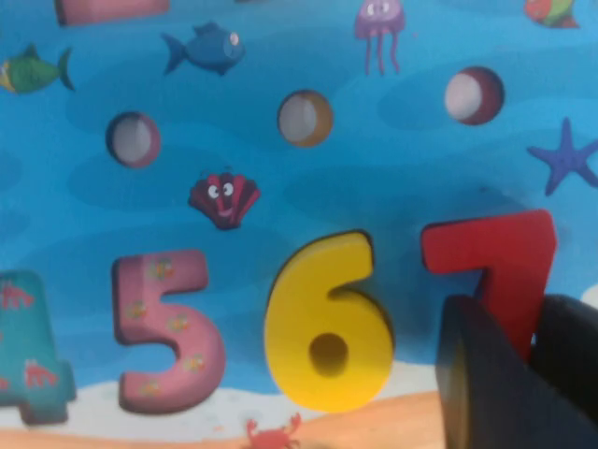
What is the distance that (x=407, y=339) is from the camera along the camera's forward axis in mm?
123

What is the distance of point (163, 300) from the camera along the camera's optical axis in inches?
4.77

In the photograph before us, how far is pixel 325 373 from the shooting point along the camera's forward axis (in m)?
0.122

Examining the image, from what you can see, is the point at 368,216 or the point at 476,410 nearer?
the point at 476,410

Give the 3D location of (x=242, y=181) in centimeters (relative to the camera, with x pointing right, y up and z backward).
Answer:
(-0.9, 0.9, -10.8)

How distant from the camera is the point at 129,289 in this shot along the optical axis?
0.120 meters

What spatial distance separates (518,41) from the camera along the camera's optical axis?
0.106m

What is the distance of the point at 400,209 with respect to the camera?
0.112 metres

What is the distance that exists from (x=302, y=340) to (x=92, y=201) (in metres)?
0.052

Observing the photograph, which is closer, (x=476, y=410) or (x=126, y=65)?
(x=476, y=410)

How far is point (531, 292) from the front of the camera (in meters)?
0.111

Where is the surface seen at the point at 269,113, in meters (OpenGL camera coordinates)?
(-0.004, 0.022, -0.104)

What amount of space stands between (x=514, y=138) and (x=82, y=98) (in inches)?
3.28

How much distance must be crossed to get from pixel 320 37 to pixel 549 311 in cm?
7.0

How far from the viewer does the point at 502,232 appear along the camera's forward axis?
0.109m

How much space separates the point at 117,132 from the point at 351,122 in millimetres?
46

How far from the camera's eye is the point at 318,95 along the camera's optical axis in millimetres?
104

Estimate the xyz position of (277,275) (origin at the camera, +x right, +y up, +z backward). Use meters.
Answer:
(-0.003, -0.009, -0.114)

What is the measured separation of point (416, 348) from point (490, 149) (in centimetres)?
4.5

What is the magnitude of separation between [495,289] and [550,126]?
0.033 m
